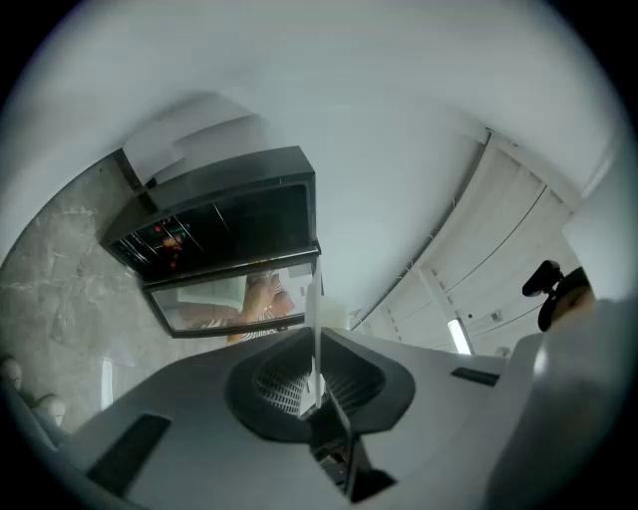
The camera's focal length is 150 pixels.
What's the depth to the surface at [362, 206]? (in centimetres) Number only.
122

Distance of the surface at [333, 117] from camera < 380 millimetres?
no

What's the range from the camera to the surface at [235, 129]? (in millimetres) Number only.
549

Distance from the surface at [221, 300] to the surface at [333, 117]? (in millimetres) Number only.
1141

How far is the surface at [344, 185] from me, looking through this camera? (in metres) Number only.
1.02

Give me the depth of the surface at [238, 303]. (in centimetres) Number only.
74

